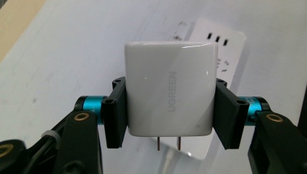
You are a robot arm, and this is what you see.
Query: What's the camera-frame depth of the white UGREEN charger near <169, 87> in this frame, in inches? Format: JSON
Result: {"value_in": 3.5}
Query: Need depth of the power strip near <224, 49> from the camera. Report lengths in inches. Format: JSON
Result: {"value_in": 10.0}
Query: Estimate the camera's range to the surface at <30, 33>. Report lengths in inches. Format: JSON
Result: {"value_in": 11.3}
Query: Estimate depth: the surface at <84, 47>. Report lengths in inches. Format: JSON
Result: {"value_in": 11.1}
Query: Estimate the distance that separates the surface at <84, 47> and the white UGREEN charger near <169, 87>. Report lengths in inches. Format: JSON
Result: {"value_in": 9.6}
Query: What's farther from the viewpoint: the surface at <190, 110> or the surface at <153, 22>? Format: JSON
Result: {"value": "surface at <153, 22>"}
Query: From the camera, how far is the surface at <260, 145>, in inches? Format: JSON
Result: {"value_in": 2.7}
